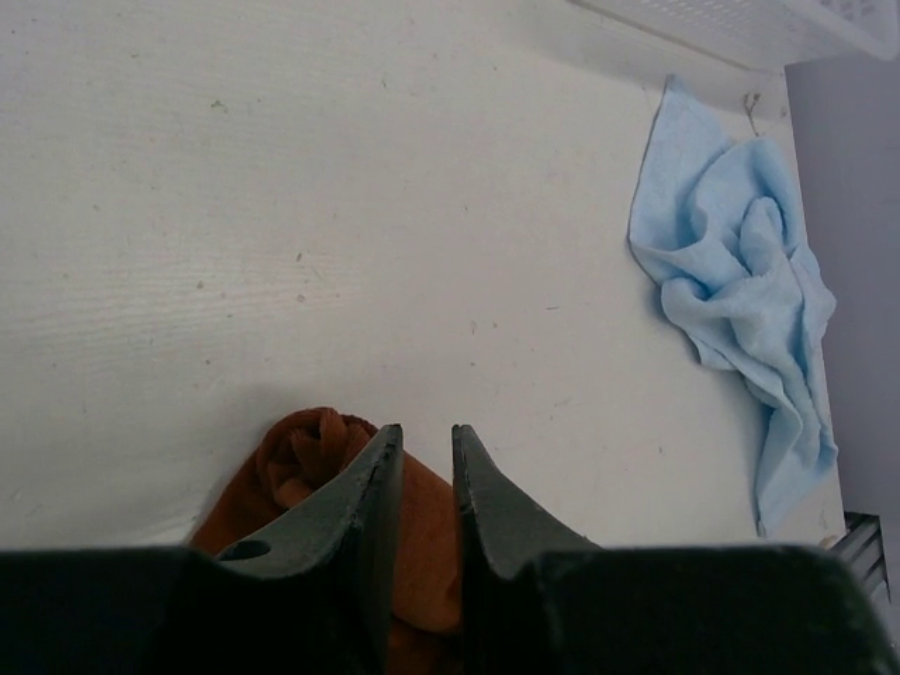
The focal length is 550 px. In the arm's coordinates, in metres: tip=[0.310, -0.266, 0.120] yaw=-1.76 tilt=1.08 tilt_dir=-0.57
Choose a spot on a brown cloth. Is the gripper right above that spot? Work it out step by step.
Brown cloth: pixel (311, 446)
Going straight down, the gripper lands at: (292, 422)
Offset right in the image ≈ -0.011 m (measured in the arm's xy plane; from this camera angle, the point appears right of the landing spot)
Offset up in the image ≈ -0.007 m
Image right, in the arm's axes = (cos(yaw), sin(yaw)) = (cos(-1.76), sin(-1.76)) = (-0.188, -0.982)
Image up, in the arm's axes = (-sin(yaw), cos(yaw)) = (0.982, -0.188)
Move = offset right · image right + offset up · image up = -0.011 · (-0.188, -0.982) + (-0.007) · (0.982, -0.188) = (-0.005, 0.012) m
Goal = tip + move = (0.310, -0.266) + (-0.005, 0.012) = (0.305, -0.254) m
Length of the move = √((-0.005)² + 0.012²) = 0.013 m
Lined up (within 0.02 m)? 0.013 < 0.02, so yes
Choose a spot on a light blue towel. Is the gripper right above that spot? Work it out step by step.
Light blue towel: pixel (741, 225)
Going straight down, the gripper lands at: (292, 422)
Offset right in the image ≈ 0.378 m
Offset up in the image ≈ 0.159 m
Image right, in the arm's axes = (cos(yaw), sin(yaw)) = (cos(-1.76), sin(-1.76)) = (-0.188, -0.982)
Image up, in the arm's axes = (-sin(yaw), cos(yaw)) = (0.982, -0.188)
Move = offset right · image right + offset up · image up = 0.378 · (-0.188, -0.982) + 0.159 · (0.982, -0.188) = (0.085, -0.401) m
Goal = tip + move = (0.310, -0.266) + (0.085, -0.401) = (0.395, -0.667) m
Length of the move = √(0.085² + (-0.401)²) = 0.410 m
Lined up (within 0.02 m)? 0.410 ≥ 0.02, so no
